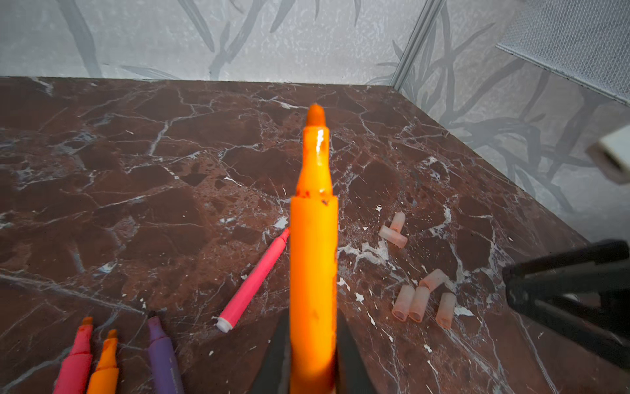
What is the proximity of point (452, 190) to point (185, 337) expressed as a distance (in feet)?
1.536

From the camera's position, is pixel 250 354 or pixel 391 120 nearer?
pixel 250 354

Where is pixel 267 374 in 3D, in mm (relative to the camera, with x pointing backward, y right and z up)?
(-65, -14, -49)

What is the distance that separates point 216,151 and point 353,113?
0.345 meters

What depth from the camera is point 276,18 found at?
0.492 m

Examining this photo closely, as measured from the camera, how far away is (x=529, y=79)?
51.8 centimetres

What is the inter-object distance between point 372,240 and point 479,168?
0.395m

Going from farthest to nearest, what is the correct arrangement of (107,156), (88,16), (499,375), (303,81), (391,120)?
(303,81)
(391,120)
(88,16)
(107,156)
(499,375)

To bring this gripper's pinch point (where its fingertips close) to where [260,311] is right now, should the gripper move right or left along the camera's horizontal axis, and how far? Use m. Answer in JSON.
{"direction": "left", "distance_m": 0.051}

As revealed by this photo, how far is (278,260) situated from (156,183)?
0.180m

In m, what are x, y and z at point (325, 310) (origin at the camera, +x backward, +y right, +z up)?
(-0.065, 0.003, -0.031)

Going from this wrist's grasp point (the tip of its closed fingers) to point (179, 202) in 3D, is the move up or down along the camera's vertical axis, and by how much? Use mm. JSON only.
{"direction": "up", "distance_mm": 44}

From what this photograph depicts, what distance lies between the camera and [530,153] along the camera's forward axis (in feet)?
1.778

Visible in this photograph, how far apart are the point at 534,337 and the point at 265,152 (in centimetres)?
43.0

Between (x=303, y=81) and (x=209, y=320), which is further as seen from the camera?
(x=303, y=81)

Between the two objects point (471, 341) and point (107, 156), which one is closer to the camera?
point (471, 341)

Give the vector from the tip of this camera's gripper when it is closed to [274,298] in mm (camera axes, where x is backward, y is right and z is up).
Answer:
(-130, -39, -46)

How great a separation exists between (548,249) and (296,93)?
0.574 meters

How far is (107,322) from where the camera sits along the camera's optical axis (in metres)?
0.181

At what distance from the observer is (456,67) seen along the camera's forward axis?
0.638m

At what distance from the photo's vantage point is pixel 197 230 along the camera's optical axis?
250 mm

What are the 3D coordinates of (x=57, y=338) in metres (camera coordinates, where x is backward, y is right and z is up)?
(-0.168, -0.195, -0.101)

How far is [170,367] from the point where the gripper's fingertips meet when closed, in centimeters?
14.4

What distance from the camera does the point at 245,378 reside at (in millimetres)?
180

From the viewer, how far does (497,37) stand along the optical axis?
0.551 meters

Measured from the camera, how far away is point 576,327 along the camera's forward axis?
12.9 cm

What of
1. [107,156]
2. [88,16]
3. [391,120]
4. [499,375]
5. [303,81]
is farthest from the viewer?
[303,81]
